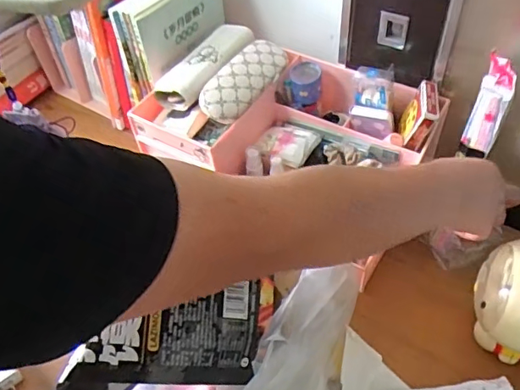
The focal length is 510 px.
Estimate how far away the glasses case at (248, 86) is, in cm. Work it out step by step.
Edge pixels: (207, 116), (278, 46)
Actual size ≈ 13.6 cm
Size in pixels = √((278 - 207)² + (116 - 46)²) = 100 px
Depth = focal length × actual size / size in pixels = 510 × 13.6 / 100 = 69.4 cm
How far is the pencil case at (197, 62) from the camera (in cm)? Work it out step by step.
Edge pixels: (163, 105), (243, 25)
Actual size ≈ 16.0 cm
Size in pixels = √((243 - 163)² + (105 - 25)²) = 113 px
Depth = focal length × actual size / size in pixels = 510 × 16.0 / 113 = 72.2 cm
